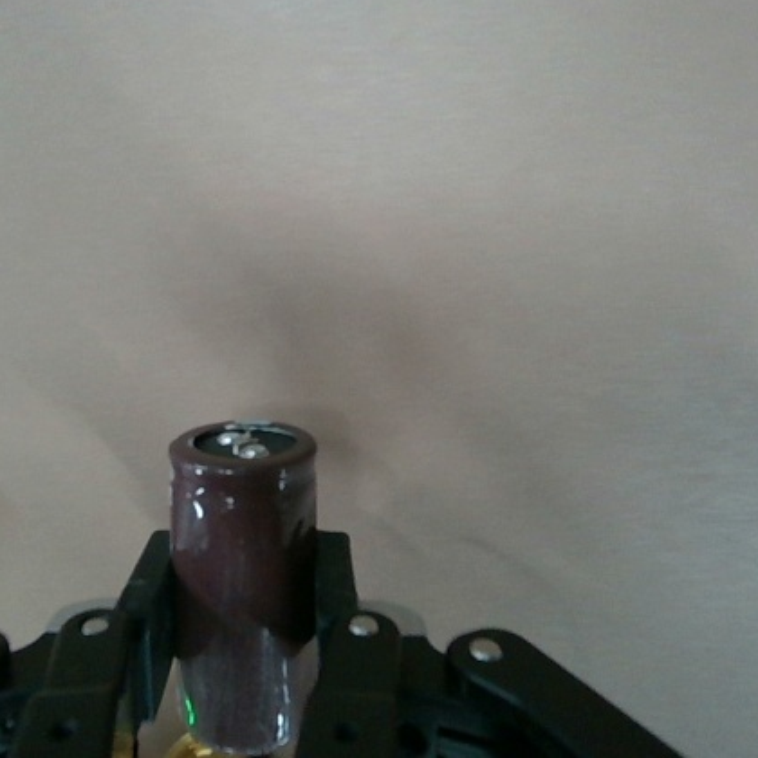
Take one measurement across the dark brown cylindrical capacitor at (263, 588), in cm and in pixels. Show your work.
Actual size ≈ 2.7 cm
Edges: (177, 588), (313, 588)
Size in the image = 313 − 177 = 136 px
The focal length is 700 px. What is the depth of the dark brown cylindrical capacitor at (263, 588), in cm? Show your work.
Depth = focal length × actual size / size in the image = 700 × 2.7 / 136 = 13.9 cm
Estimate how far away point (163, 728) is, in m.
0.208
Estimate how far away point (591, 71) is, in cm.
15.3
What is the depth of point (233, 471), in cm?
13.0
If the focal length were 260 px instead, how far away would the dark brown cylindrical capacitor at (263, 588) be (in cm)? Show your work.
Depth = focal length × actual size / size in the image = 260 × 2.7 / 136 = 5.2 cm
